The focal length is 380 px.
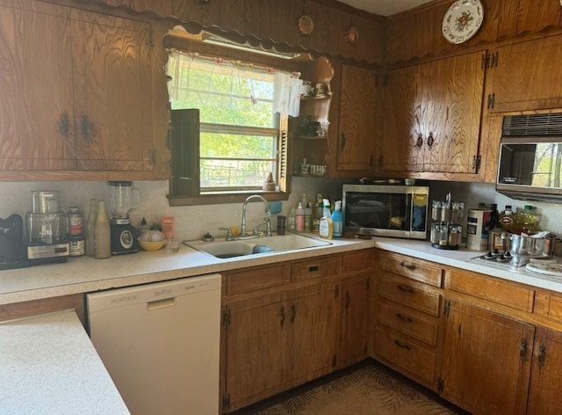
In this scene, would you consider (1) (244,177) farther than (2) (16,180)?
Yes

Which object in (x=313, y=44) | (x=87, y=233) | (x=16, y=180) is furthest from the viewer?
(x=313, y=44)

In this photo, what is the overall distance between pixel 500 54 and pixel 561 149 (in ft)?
2.26

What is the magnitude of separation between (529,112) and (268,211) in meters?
1.72

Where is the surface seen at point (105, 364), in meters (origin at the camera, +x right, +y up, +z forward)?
(-0.78, -0.70, 1.70)

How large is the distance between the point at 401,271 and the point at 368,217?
470 mm

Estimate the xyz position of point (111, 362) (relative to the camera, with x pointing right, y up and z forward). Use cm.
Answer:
(-76, -69, 171)

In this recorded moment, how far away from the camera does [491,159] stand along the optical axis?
2381 millimetres

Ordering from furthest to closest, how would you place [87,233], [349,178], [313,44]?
[349,178], [313,44], [87,233]

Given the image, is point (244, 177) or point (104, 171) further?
point (244, 177)

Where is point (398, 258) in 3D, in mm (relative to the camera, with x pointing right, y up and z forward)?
(789, -340, 2568)

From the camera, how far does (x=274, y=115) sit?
2.98m

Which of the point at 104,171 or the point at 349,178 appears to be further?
the point at 349,178

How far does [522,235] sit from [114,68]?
93.0 inches

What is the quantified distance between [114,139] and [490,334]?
7.41 ft

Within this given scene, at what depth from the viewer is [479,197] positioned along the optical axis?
9.09ft

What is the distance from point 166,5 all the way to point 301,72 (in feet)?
4.08

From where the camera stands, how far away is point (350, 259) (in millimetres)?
2598

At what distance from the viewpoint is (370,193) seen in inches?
110

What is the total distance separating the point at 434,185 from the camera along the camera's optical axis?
9.97 ft

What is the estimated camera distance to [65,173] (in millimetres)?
1798

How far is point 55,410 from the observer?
0.96 meters

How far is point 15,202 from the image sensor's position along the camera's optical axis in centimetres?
195
